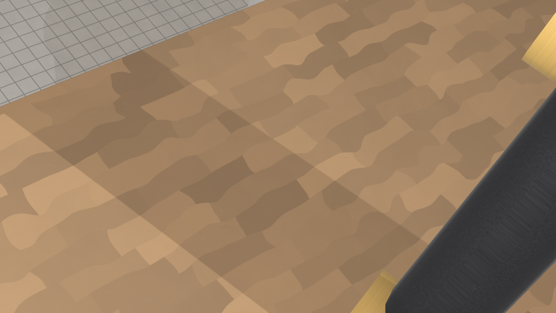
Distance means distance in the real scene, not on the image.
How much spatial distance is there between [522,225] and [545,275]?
53.5 centimetres

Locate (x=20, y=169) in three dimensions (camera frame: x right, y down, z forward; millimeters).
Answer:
(-298, 15, 961)

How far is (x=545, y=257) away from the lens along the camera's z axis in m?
0.60

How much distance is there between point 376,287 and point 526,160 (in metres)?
0.20

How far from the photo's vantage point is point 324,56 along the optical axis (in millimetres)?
1205

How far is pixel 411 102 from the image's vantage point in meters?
1.20

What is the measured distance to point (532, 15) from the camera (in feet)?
4.59

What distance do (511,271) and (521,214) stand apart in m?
0.05

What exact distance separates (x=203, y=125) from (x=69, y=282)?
0.915 feet

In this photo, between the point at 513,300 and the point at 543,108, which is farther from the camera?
the point at 513,300

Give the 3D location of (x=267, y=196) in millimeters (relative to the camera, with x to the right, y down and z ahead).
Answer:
(-14, 50, 1033)

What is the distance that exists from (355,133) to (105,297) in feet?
1.38

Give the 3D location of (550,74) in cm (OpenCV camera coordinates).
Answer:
(20.0, -6.0, 60.8)

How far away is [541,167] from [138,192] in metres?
0.55

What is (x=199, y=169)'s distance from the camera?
1030 millimetres

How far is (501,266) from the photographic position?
0.61 meters

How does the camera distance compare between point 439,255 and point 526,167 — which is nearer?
point 526,167

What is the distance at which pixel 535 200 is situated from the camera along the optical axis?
1.883 feet

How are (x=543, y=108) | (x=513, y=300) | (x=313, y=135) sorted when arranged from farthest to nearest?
1. (x=313, y=135)
2. (x=513, y=300)
3. (x=543, y=108)

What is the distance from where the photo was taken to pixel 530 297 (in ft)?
3.46

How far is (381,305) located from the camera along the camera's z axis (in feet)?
2.33

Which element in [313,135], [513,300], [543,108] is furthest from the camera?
[313,135]
